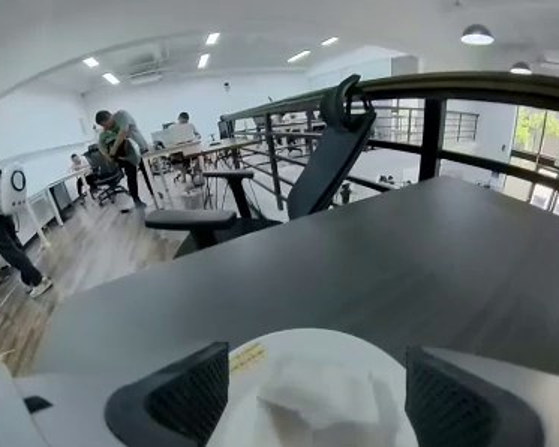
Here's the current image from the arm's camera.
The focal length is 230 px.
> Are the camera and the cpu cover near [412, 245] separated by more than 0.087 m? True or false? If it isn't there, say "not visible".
not visible
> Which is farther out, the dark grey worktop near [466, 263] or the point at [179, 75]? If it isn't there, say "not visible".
The point at [179, 75].
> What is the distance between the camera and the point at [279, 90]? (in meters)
About 6.44 m.
